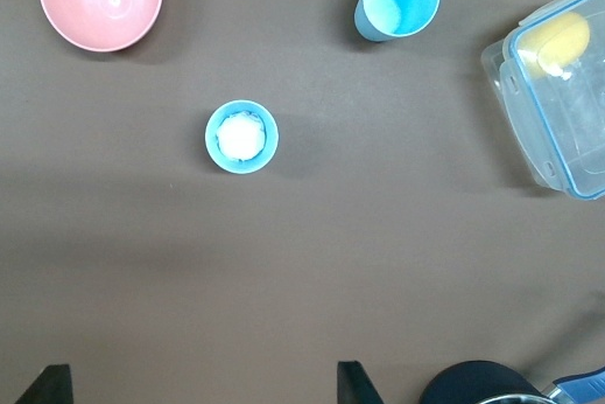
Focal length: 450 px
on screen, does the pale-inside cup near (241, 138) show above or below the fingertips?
above
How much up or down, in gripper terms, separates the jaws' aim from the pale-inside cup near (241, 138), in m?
up by 0.093m
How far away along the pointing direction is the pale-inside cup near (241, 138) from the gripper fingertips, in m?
0.373m
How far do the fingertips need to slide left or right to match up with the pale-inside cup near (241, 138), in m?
right by 0.021m
